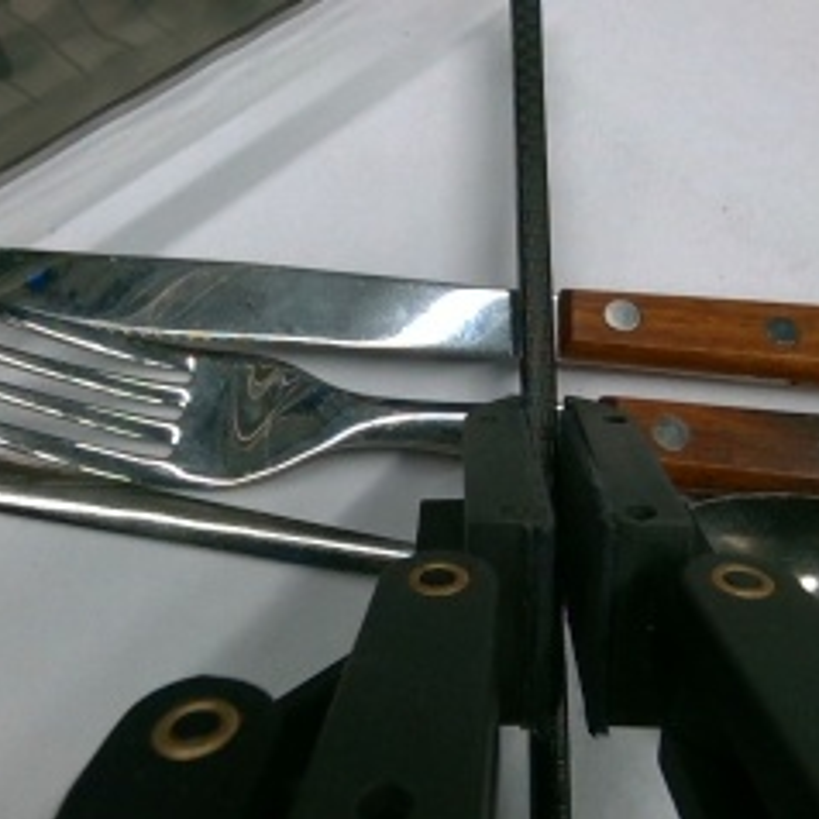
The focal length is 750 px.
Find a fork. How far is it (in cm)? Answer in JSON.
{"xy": [242, 418], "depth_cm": 11.7}
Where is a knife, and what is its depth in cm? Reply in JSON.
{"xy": [208, 304], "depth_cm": 12.4}
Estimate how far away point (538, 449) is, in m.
0.099
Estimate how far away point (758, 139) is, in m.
0.158
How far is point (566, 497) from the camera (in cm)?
9.2
